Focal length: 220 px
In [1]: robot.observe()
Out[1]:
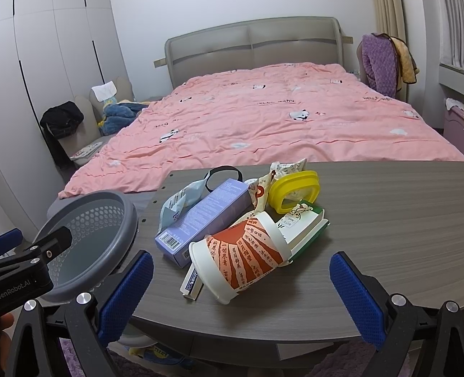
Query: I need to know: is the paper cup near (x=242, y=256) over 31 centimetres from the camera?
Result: nope
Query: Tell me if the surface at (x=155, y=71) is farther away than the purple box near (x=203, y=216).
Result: yep
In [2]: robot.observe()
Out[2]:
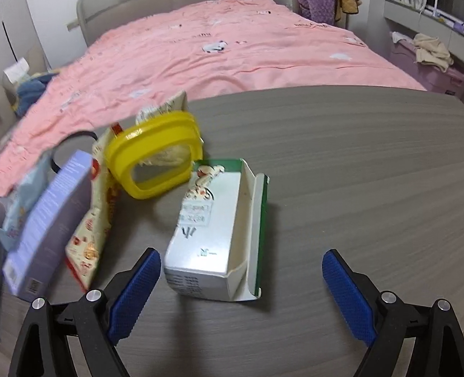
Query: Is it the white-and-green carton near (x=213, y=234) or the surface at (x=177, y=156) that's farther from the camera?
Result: the surface at (x=177, y=156)
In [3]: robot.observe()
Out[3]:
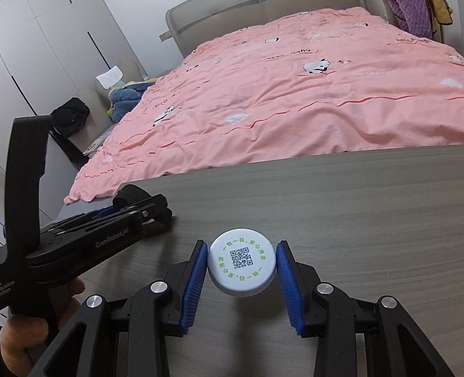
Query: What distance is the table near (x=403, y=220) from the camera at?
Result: around 12.0 centimetres
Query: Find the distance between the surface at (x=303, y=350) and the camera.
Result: around 9.8 centimetres
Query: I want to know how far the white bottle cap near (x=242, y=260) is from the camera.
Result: around 11.6 centimetres
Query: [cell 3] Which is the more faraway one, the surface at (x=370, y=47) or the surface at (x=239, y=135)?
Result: the surface at (x=370, y=47)
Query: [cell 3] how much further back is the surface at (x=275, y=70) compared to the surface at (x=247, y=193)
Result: around 44.4 centimetres
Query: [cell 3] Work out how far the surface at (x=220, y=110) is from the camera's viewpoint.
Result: around 58.6 centimetres
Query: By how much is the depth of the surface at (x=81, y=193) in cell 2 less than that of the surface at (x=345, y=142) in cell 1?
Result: 44.5 centimetres
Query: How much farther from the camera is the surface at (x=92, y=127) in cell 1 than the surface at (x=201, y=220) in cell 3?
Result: 135.1 centimetres
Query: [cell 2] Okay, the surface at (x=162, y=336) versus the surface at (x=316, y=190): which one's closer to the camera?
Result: the surface at (x=162, y=336)
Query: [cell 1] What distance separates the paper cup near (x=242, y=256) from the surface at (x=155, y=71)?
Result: around 280.6 centimetres
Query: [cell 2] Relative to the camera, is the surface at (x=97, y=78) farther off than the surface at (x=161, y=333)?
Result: yep
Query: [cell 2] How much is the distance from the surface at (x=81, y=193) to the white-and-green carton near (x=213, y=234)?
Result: around 12.8 centimetres
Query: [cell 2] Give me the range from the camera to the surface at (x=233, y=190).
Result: around 13.3 centimetres
